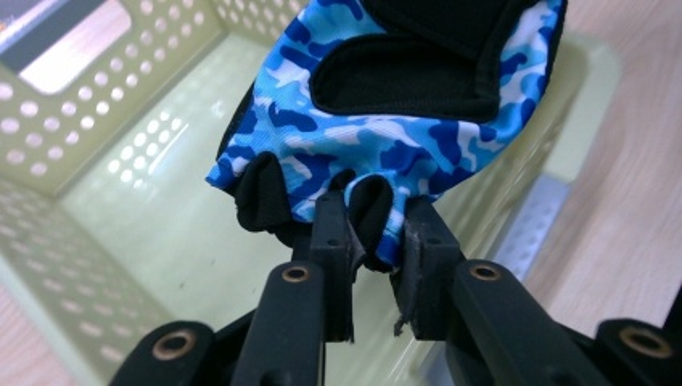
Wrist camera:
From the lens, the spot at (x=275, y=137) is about 94 millimeters away.
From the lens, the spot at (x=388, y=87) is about 93 millimeters away.
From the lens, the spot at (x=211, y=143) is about 258 millimeters away.
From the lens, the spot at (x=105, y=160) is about 268 millimeters away.
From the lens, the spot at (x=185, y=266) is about 218 millimeters away.
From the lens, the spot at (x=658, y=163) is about 195 millimeters away.
